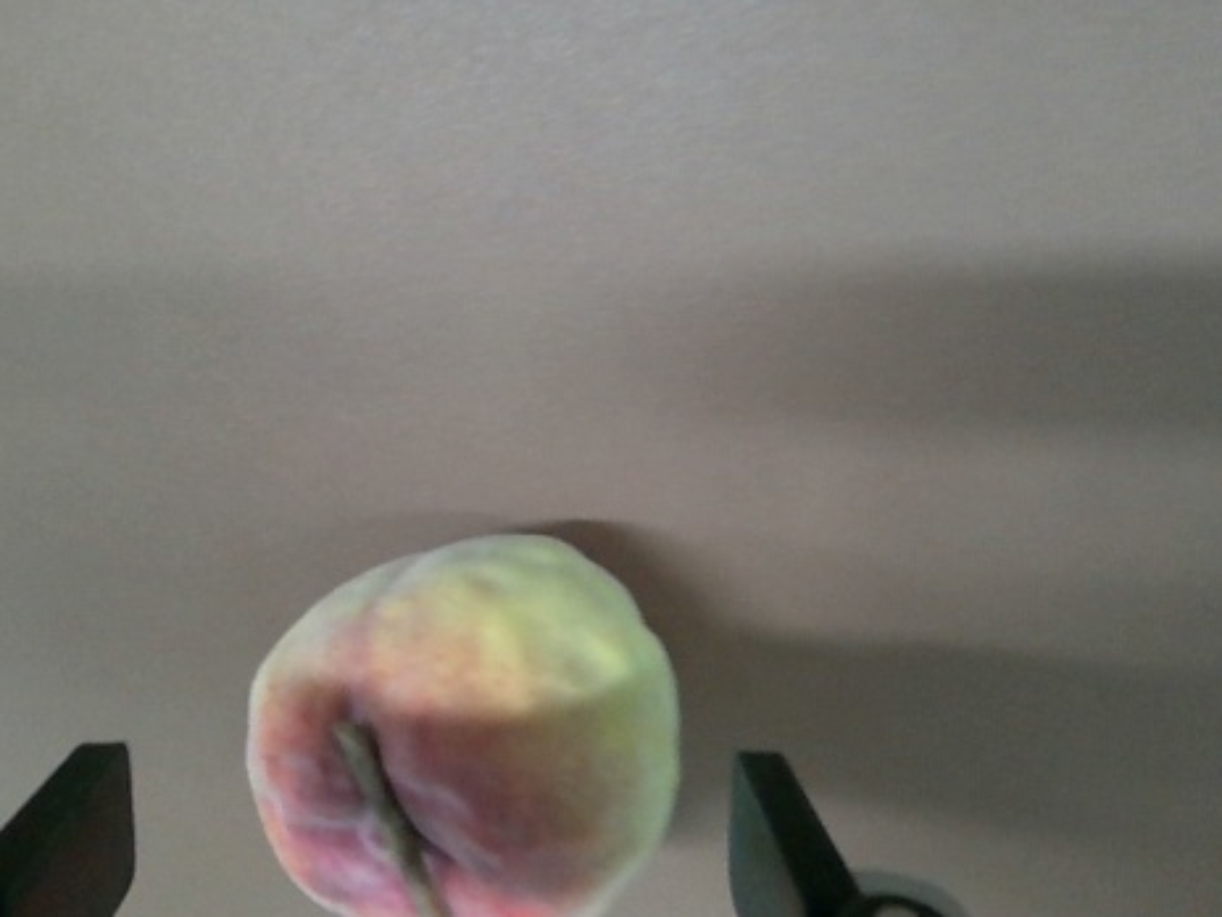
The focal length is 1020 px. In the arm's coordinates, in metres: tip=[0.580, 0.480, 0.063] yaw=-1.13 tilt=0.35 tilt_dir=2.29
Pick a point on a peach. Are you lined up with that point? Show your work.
Peach: pixel (467, 768)
Where the gripper would land: (440, 773)
Error right in the image ~ 0.005 m
Error up in the image ~ 0.001 m
Image right, in the arm's axes = (cos(yaw), sin(yaw)) = (cos(-1.13), sin(-1.13)) = (0.427, -0.904)
Image up, in the arm's axes = (-sin(yaw), cos(yaw)) = (0.904, 0.427)
Move = error right * image right + error up * image up = 0.005 * (0.427, -0.904) + 0.001 * (0.904, 0.427) = (0.003, -0.004) m
Target = tip + move = (0.580, 0.480) + (0.003, -0.004) = (0.583, 0.476) m
Length of the move = sqrt(0.003**2 + (-0.004)**2) = 0.005 m
Lined up (within 0.02 m)? 0.005 < 0.02, so yes
